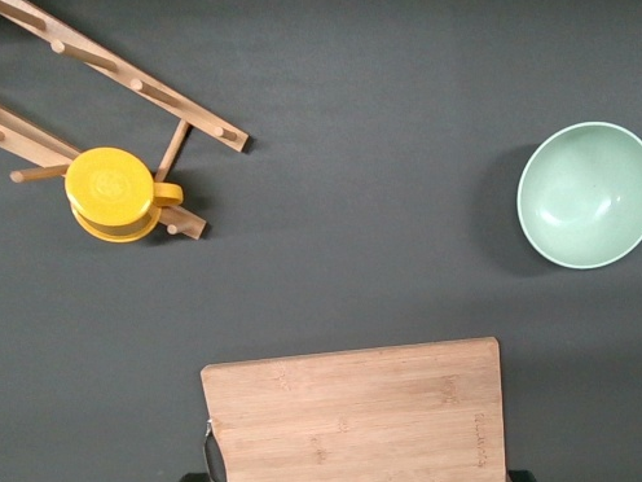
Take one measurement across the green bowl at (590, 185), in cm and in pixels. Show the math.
Actual size ≈ 13.6 cm
Edge pixels: (588, 122), (588, 267)
Apparent size = 267 − 122 = 145 px
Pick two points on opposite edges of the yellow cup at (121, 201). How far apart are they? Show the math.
Actual size ≈ 8.5 cm
Edge pixels: (69, 166), (155, 224)
Apparent size = √((155 − 69)² + (224 − 166)²) = 104 px
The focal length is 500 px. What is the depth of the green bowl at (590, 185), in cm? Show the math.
Depth = focal length × actual size / apparent size = 500 × 13.6 / 145 = 46.9 cm
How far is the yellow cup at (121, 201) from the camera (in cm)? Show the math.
Depth = focal length × actual size / apparent size = 500 × 8.5 / 104 = 40.9 cm
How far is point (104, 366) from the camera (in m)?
0.568
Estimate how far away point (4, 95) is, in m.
0.497
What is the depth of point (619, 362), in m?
0.565
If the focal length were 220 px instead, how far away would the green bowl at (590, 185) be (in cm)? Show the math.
Depth = focal length × actual size / apparent size = 220 × 13.6 / 145 = 20.6 cm
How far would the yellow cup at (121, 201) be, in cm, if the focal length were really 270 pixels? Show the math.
Depth = focal length × actual size / apparent size = 270 × 8.5 / 104 = 22.1 cm
